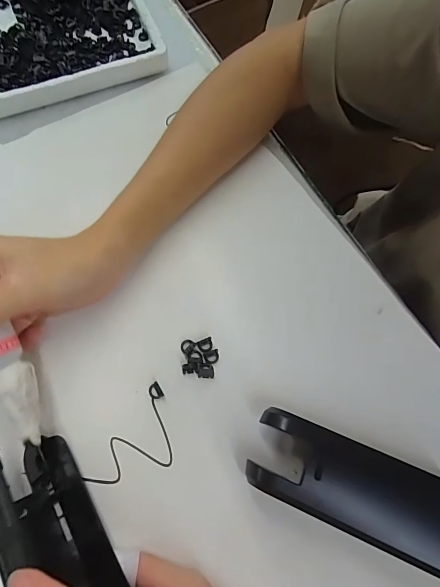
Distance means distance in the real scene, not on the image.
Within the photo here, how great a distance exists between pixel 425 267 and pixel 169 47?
0.285 metres

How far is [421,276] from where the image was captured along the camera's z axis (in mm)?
275

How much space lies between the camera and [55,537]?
18.2 cm

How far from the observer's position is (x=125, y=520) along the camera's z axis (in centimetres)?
19.6

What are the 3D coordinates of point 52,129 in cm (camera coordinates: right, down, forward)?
(-15.4, -15.0, 28.4)

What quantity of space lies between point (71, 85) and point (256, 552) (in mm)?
367

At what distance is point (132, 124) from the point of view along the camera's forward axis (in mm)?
300

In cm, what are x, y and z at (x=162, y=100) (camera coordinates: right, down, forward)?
(-5.7, -18.1, 30.5)

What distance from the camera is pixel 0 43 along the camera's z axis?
0.920ft

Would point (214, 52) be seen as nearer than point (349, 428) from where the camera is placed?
No

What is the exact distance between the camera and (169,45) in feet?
0.991

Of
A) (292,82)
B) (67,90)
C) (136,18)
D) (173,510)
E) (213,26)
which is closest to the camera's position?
(173,510)

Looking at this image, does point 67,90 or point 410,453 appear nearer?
point 410,453

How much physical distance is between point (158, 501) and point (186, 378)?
0.230 feet

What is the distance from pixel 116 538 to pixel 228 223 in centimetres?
21.4

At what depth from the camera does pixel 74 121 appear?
288mm

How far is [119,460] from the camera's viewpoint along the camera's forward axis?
207 millimetres

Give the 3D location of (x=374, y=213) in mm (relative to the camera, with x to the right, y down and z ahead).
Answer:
(159, -88, 396)

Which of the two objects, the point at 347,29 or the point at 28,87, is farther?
the point at 28,87

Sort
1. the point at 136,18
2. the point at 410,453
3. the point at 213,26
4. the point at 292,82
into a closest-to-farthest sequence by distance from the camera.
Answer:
the point at 410,453, the point at 292,82, the point at 136,18, the point at 213,26

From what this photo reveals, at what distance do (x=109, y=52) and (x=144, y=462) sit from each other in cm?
34.2

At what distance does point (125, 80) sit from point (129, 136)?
5.3 cm

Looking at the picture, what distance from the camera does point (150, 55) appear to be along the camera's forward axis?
11.34 inches
